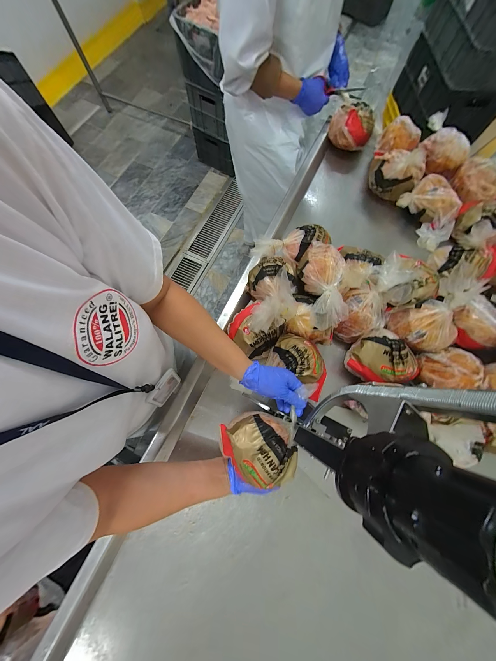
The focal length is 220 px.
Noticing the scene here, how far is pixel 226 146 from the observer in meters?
1.53

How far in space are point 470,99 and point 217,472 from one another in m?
1.85

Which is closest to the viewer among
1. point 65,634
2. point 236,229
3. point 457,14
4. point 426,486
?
point 426,486

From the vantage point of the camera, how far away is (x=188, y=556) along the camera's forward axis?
1.479ft

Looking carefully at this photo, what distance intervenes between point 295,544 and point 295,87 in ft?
3.92

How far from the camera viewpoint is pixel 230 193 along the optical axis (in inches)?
67.11

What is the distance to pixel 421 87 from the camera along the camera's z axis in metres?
1.11

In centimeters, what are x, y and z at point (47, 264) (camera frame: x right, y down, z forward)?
(-15.1, -5.0, 16.4)

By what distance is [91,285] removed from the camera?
0.20m

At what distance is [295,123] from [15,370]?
98.7 centimetres

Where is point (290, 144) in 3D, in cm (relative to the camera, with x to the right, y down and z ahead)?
(14.6, -64.2, 75.1)

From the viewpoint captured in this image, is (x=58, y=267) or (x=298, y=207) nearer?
(x=58, y=267)

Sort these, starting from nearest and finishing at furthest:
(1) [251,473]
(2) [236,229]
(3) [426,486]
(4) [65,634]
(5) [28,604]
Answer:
(3) [426,486], (1) [251,473], (4) [65,634], (5) [28,604], (2) [236,229]

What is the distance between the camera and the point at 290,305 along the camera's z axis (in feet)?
1.42

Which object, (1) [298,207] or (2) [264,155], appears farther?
(2) [264,155]

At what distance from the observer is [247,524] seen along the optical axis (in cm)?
46.9

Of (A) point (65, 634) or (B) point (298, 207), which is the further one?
(B) point (298, 207)

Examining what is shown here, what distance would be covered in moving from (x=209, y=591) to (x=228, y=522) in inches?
4.72

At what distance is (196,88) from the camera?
4.463ft

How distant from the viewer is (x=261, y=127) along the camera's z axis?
28.57 inches

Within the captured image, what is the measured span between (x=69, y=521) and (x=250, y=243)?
1545 millimetres

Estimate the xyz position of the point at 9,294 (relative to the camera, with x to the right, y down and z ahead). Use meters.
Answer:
(-0.162, -0.025, 0.147)

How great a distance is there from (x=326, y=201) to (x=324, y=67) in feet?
1.28
